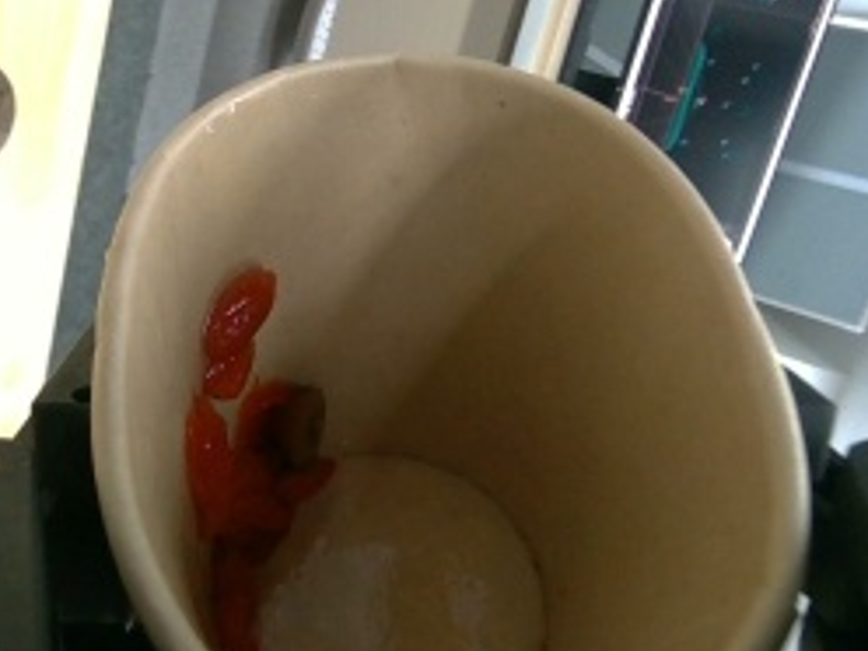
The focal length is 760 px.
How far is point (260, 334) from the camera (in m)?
0.119
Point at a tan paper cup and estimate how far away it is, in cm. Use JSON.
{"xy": [516, 320], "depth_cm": 12.1}
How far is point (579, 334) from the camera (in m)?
0.107
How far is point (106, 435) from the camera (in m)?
0.068
